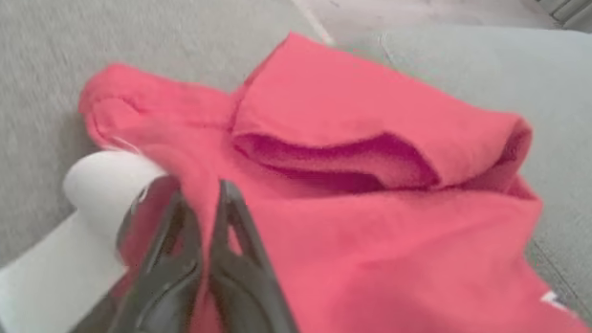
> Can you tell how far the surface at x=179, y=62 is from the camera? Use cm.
Around 20.5 cm.
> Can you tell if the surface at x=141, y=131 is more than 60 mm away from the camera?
Yes.
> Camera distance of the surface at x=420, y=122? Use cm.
The surface at x=420, y=122 sits about 17.2 cm away.
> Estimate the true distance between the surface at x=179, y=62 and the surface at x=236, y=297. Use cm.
approx 15.4 cm
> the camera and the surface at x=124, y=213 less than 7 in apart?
Yes.
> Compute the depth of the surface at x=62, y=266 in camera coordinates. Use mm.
I'd say 113 mm.
